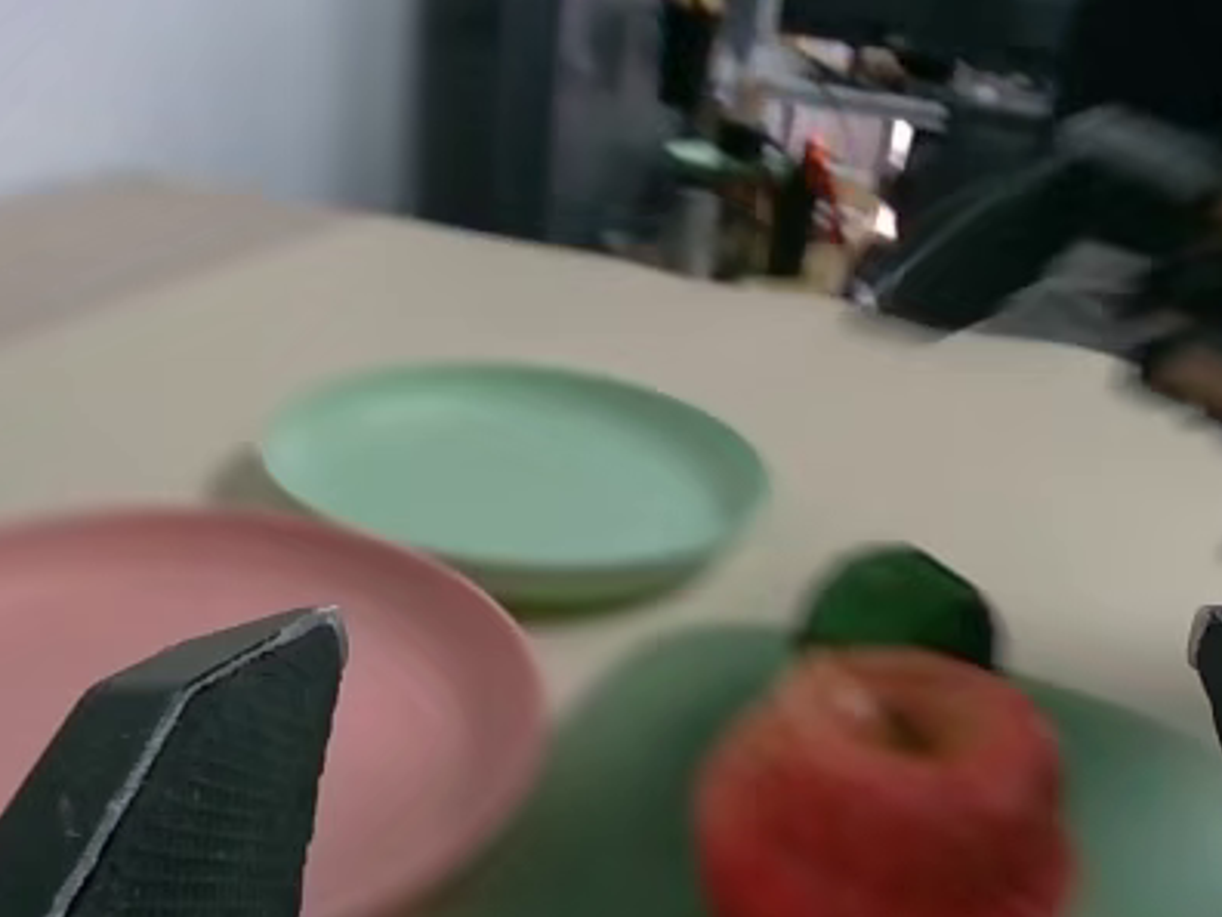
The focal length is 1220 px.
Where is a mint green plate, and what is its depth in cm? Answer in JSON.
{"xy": [578, 492], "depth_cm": 47.6}
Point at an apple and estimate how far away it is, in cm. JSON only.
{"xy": [887, 862], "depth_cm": 21.7}
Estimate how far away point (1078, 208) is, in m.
0.241
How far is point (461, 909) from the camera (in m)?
0.268
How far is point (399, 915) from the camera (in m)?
0.264
